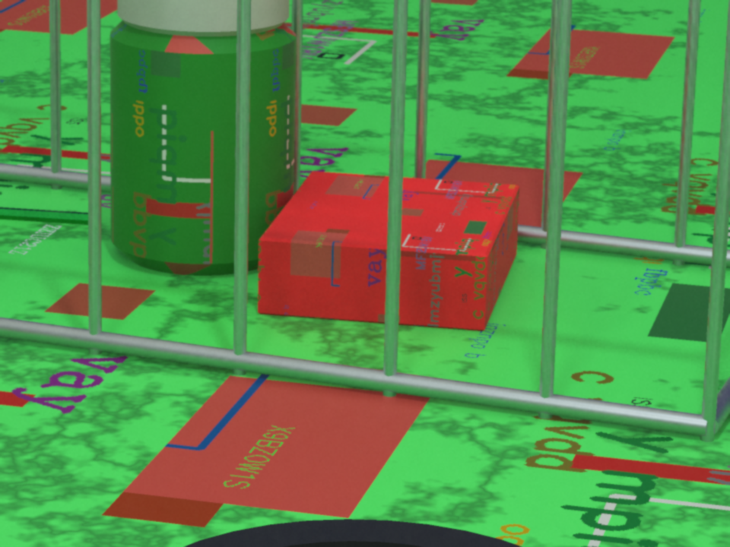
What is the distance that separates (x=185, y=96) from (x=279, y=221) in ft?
0.17

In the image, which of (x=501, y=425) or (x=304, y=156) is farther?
(x=304, y=156)

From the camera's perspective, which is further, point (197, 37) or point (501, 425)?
point (197, 37)

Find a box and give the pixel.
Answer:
[348,251]

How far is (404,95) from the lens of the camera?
30.50 inches

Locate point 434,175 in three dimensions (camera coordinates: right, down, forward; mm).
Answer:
(28, -39, 1055)

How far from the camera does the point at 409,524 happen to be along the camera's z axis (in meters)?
0.58

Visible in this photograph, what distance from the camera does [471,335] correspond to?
2.821ft

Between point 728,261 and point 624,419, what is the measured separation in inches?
6.83

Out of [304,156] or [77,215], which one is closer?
[77,215]

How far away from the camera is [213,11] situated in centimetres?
88.6

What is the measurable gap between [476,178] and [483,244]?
7.36 inches

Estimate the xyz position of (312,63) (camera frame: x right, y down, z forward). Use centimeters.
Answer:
(-2.4, -9.9, 124.7)

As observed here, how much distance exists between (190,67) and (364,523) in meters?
0.34

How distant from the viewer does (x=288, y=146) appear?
3.013 feet

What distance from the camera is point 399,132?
77.7 centimetres

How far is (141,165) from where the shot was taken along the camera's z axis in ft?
2.97

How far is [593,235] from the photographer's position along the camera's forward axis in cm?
95.1
